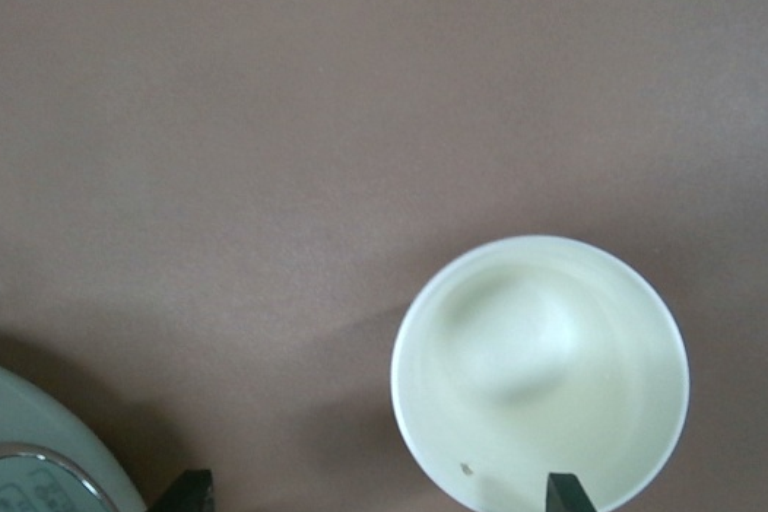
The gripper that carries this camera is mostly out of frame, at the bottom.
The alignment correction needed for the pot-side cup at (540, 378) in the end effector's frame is 5.9cm right and 2.3cm up.
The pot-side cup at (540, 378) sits 8.6cm from the gripper's fingertips.
